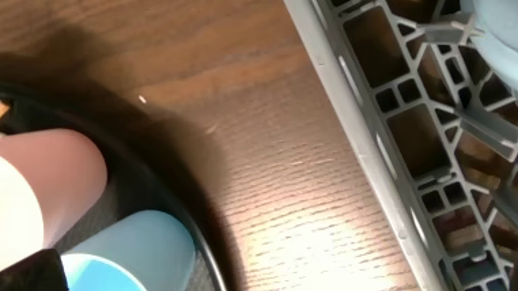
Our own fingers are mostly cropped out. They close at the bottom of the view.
Input: How far does the hand need to go straight ahead to be even with the cup near (129, 267) in mm?
Output: 99
Input: how much left or right till im lined up with the cup near (129, 267)
(Unit: mm) Count left as positive.
Output: 80
